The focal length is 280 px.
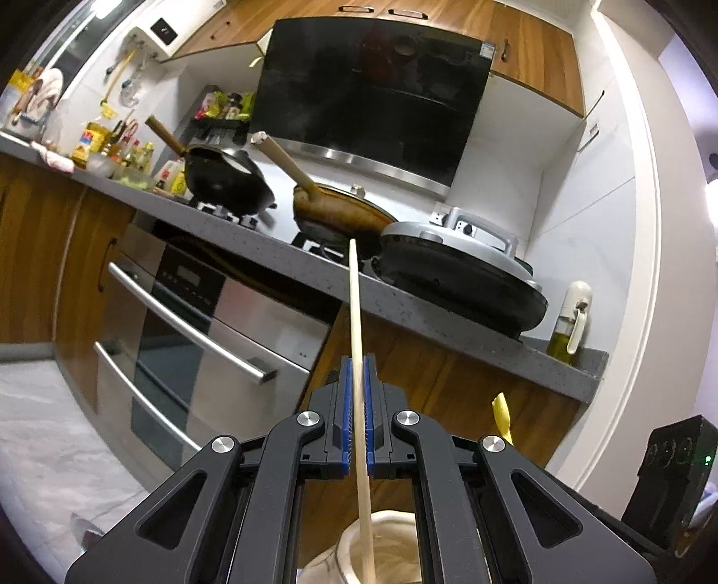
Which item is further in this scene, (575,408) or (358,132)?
(358,132)

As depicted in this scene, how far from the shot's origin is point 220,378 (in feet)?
1.399

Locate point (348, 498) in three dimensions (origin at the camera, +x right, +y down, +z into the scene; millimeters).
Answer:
(-19, 344, 380)

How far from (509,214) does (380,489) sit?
3.218 ft

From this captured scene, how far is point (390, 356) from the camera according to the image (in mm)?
386

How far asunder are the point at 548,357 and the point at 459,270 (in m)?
0.190

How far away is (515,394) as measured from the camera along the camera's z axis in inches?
13.84

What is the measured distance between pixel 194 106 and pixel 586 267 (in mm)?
1841

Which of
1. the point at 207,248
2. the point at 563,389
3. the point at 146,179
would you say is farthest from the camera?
the point at 146,179

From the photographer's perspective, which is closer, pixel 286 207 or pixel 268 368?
pixel 268 368

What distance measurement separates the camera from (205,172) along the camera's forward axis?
68.5 centimetres

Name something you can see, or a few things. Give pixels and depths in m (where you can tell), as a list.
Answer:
- griddle (462,269): 0.326 m
- oven (193,332): 0.389 m
- counter (278,251): 0.390 m
- chopstick (359,359)

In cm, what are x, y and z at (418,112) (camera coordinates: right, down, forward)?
(20.0, -62.5, 77.6)

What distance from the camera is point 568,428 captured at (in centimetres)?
32.5

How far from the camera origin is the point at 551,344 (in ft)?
1.302

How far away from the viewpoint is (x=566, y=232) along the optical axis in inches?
23.09

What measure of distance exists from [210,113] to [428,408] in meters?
1.456

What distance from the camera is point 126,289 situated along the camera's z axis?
47.9 cm
